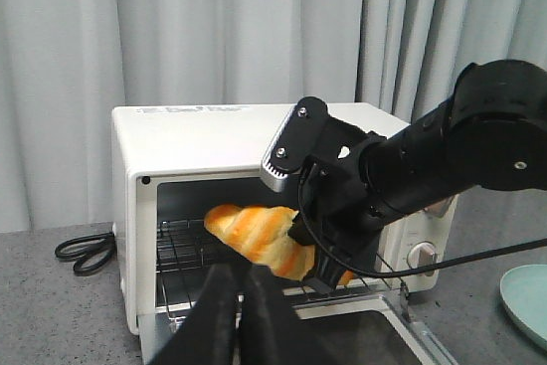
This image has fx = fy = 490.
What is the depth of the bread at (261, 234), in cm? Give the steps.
Actual size ≈ 6.0 cm
Endpoints: (249, 258), (278, 205)
Size in the image = √((278 - 249)² + (258 - 205)²) = 60 px
Depth = focal length × actual size / size in the image = 490 × 6.0 / 60 = 49.0 cm
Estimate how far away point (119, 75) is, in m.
0.673
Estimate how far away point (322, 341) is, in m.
0.481
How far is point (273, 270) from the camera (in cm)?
47.3
